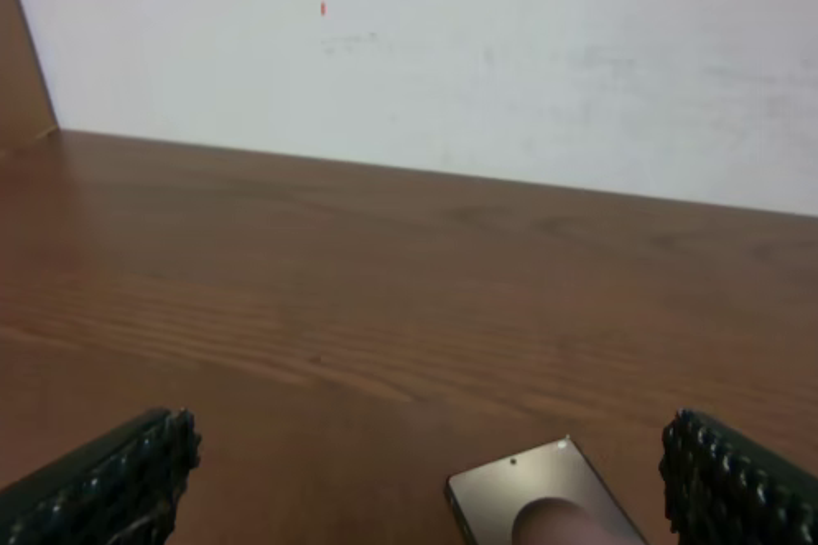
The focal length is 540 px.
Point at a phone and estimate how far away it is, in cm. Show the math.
Position in the image: (530, 499)
Endpoints: (446, 491), (608, 491)
Span in pixels = 608 - 446 = 162 px
Real span ~ 8.2 cm
Distance = focal length * real span / span in pixels = 540 * 8.2 / 162 = 27.3 cm
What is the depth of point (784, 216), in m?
0.597
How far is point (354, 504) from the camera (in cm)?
26.7
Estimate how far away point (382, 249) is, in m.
0.474
